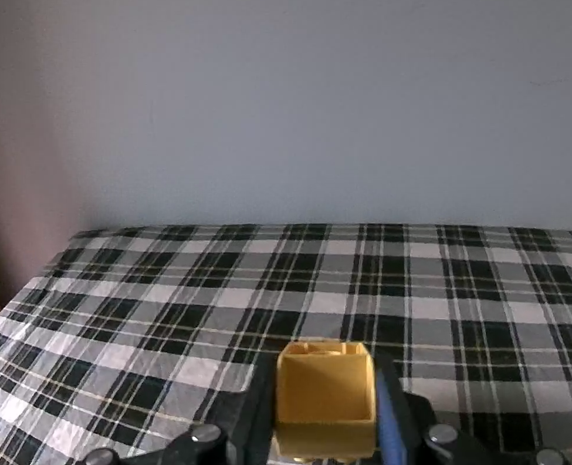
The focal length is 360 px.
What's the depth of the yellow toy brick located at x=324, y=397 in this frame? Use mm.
Approximately 105 millimeters.
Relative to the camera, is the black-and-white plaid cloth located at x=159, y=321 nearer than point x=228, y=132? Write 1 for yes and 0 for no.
1
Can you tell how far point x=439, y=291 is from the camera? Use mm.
Somewhere near 232 millimeters.
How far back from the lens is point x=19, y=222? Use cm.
About 47.6 centimeters.
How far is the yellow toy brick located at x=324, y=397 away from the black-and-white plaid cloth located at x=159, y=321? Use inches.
They're about 7.0 inches apart.
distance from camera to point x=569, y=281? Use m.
Somewhere near 0.213 meters.
